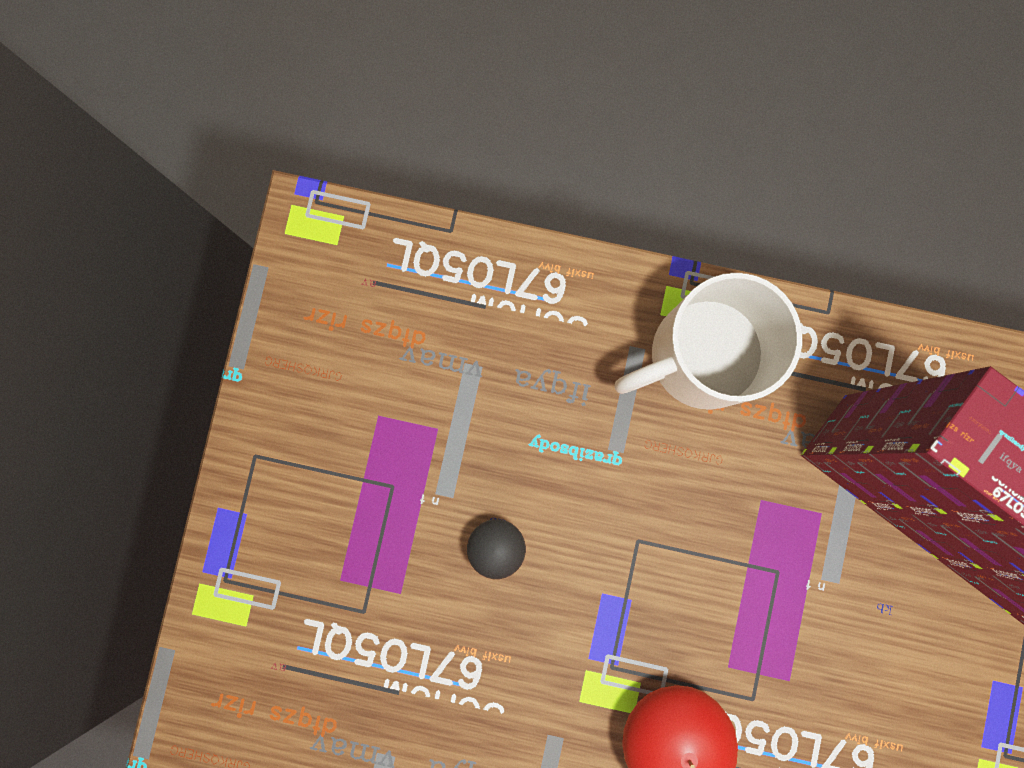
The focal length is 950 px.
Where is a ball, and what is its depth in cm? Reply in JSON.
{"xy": [496, 549], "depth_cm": 61.6}
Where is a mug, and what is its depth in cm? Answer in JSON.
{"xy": [723, 344], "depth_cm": 66.2}
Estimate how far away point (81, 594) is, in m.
0.841
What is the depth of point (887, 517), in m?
0.643
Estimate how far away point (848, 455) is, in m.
0.566
